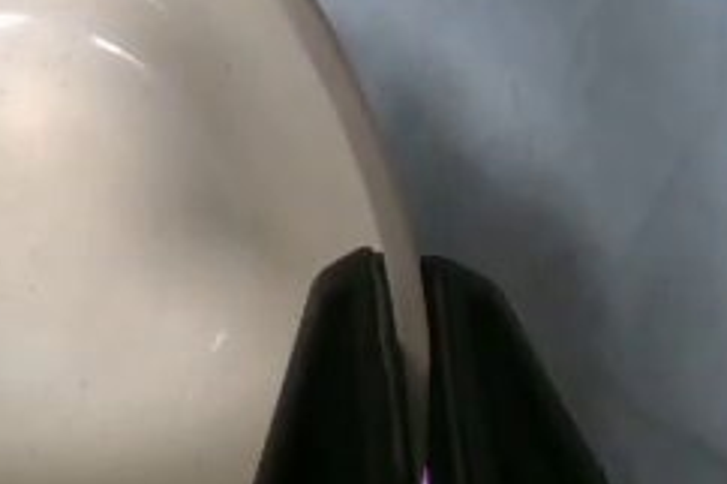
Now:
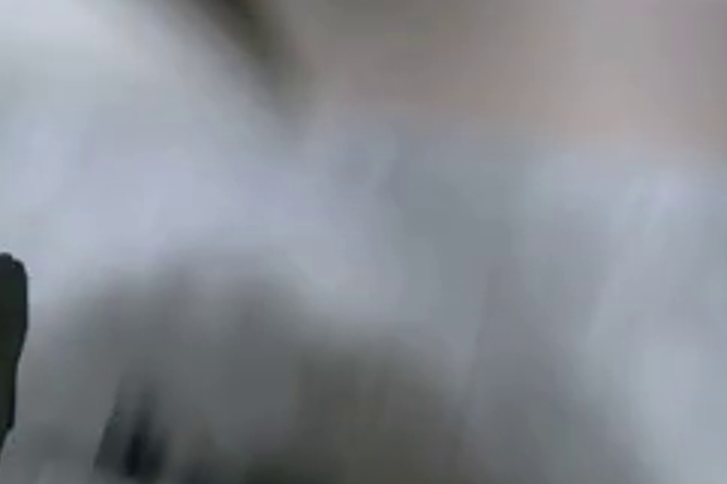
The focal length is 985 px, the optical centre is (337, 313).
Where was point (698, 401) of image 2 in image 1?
out of view
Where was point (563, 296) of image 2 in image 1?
out of view
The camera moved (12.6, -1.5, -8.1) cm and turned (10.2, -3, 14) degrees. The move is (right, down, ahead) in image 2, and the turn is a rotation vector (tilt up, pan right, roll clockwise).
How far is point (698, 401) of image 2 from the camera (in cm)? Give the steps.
In image 1: out of view, so can't triangulate
Depth ≈ 65.8 cm
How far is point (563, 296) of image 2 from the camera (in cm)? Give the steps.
In image 1: out of view, so can't triangulate
Depth ≈ 69.2 cm
